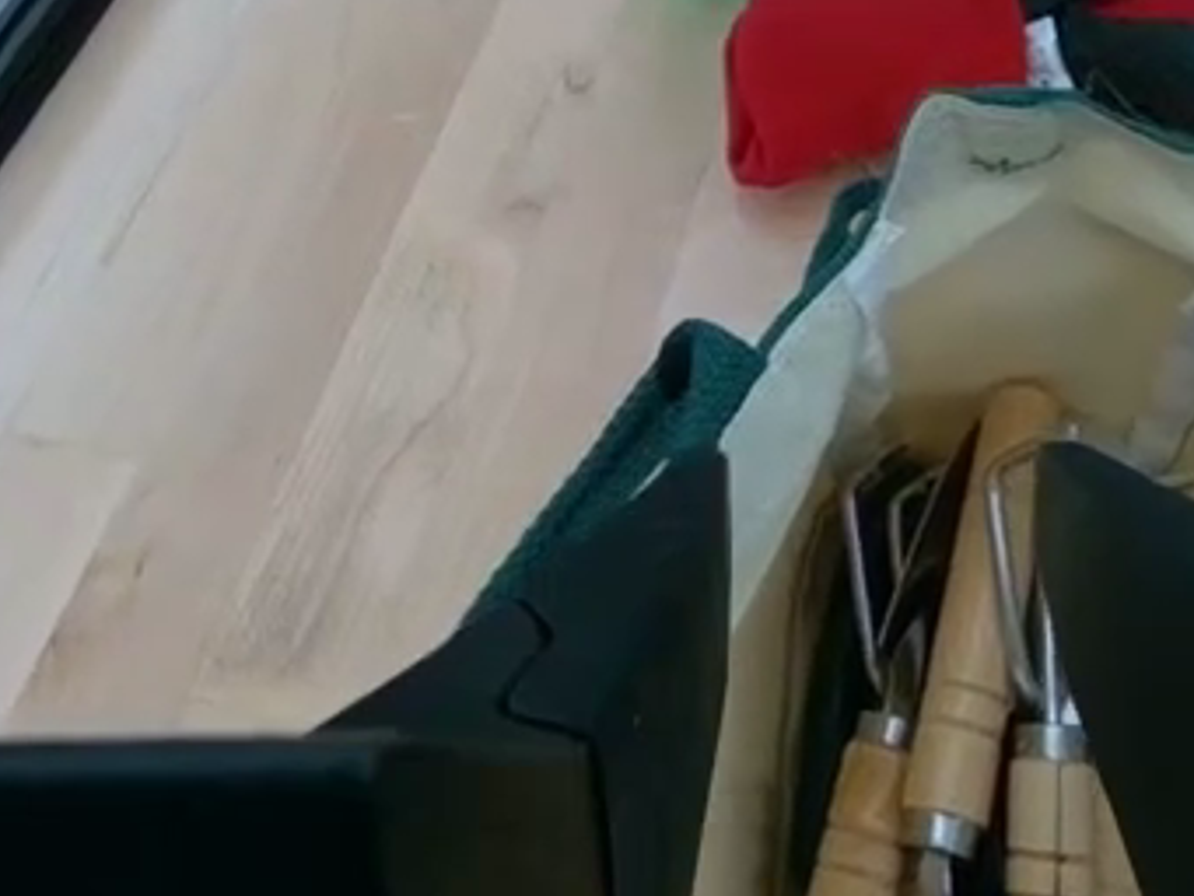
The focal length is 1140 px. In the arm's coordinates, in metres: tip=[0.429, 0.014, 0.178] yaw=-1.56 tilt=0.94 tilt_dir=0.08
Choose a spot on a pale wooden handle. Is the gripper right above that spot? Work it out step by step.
Pale wooden handle: at (1052, 785)
Where the gripper would land: (889, 756)
Offset right in the picture ≈ 0.029 m
Offset up in the picture ≈ -0.006 m
Picture right, in the arm's axes = (cos(yaw), sin(yaw)) = (cos(-1.56), sin(-1.56)) = (0.011, -1.000)
Picture up, in the arm's axes = (-sin(yaw), cos(yaw)) = (1.000, 0.011)
Move = offset right · picture right + offset up · picture up = 0.029 · (0.011, -1.000) + (-0.006) · (1.000, 0.011) = (-0.006, -0.029) m
Target = tip + move = (0.429, 0.014) + (-0.006, -0.029) = (0.423, -0.015) m
Distance to move = √((-0.006)² + (-0.029)²) = 0.030 m
Lined up (within 0.02 m)? 0.030 ≥ 0.02, so no
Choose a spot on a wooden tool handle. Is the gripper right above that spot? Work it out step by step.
Wooden tool handle: at (964, 684)
Where the gripper would land: (889, 756)
Offset right in the picture ≈ 0.014 m
Offset up in the picture ≈ 0.010 m
Picture right, in the arm's axes = (cos(yaw), sin(yaw)) = (cos(-1.56), sin(-1.56)) = (0.011, -1.000)
Picture up, in the arm's axes = (-sin(yaw), cos(yaw)) = (1.000, 0.011)
Move = offset right · picture right + offset up · picture up = 0.014 · (0.011, -1.000) + 0.010 · (1.000, 0.011) = (0.010, -0.014) m
Target = tip + move = (0.429, 0.014) + (0.010, -0.014) = (0.439, 0.000) m
Distance to move = √(0.010² + (-0.014)²) = 0.017 m
Lined up (within 0.02 m)? 0.017 < 0.02, so yes
